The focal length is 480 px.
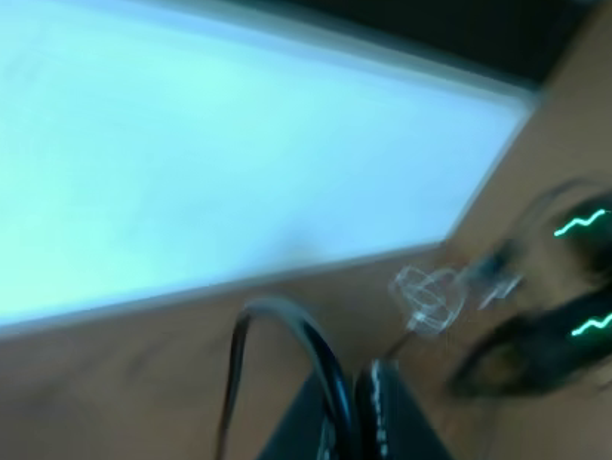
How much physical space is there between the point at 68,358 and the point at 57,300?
74 millimetres

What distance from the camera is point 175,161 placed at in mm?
546

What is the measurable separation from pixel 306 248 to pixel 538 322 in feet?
1.47

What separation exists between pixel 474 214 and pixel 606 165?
0.929ft

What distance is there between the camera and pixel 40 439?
0.50m

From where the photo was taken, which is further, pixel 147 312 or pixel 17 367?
pixel 147 312

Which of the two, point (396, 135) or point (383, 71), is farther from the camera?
point (396, 135)

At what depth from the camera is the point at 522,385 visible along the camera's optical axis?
0.39m

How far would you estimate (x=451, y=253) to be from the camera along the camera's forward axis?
108.1cm

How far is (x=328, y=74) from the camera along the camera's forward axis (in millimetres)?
592

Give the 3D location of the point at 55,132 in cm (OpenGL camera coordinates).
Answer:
(-22.3, 8.7, -45.2)

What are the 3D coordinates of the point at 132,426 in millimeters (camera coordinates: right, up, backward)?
(-187, -213, -546)

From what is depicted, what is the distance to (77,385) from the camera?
565 mm

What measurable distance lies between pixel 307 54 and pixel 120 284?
35.4cm

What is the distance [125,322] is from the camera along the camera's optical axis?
660 millimetres

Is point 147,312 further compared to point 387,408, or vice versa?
point 147,312

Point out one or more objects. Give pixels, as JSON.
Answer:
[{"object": "black cable", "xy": [323, 355]}]

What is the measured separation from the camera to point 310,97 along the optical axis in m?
0.60
